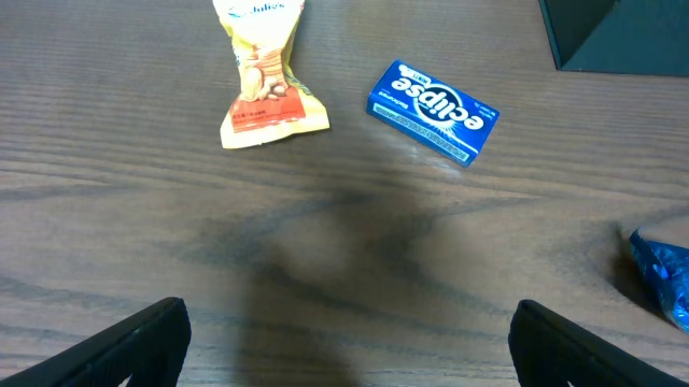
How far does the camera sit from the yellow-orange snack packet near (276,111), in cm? 21cm or so.
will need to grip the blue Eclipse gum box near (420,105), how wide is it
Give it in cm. Somewhere near 4cm.
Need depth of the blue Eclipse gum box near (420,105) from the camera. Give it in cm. Approximately 22cm.
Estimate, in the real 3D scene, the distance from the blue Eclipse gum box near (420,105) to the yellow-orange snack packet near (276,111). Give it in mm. The distance is about 88mm.
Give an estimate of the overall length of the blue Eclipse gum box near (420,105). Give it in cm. close to 8cm
